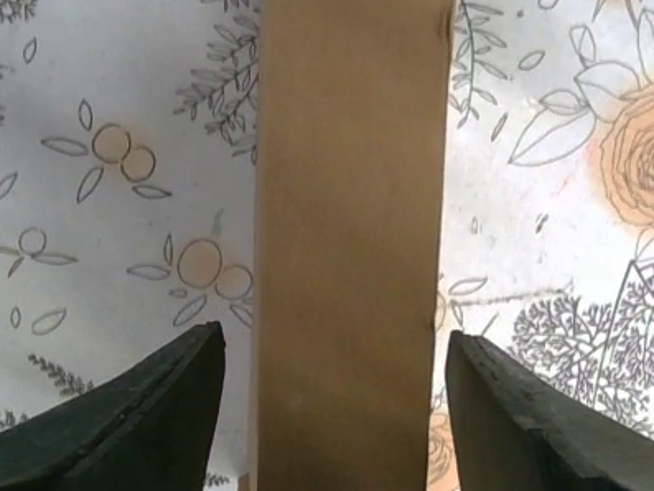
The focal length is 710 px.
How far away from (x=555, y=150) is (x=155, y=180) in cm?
10.5

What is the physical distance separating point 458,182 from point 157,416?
0.11 m

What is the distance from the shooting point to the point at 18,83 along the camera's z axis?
0.564 feet

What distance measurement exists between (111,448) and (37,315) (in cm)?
10.6

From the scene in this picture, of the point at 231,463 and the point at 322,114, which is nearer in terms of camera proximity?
the point at 322,114

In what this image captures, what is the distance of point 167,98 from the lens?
17.6cm

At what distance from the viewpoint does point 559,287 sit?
19.3cm

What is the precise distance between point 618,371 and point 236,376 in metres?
0.11

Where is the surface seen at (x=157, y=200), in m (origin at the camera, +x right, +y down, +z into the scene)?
(-0.043, -0.011, 0.179)

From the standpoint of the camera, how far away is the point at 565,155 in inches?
7.41

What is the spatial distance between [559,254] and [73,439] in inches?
5.63

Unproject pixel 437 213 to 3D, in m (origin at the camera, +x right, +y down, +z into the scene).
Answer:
(0.015, -0.004, 0.098)

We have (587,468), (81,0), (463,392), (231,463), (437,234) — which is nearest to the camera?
(587,468)

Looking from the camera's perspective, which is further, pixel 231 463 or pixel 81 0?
pixel 231 463

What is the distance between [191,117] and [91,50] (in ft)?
0.09

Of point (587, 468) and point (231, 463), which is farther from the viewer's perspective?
point (231, 463)

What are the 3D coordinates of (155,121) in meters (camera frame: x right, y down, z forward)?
(-0.042, -0.031, 0.176)

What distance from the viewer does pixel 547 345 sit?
0.642ft

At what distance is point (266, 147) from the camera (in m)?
0.10

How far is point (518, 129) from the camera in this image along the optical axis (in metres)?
0.19

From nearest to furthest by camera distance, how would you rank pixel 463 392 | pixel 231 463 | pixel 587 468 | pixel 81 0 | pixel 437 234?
pixel 587 468, pixel 437 234, pixel 463 392, pixel 81 0, pixel 231 463

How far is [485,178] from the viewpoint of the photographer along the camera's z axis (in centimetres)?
18.7

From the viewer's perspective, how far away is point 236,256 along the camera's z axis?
183 millimetres
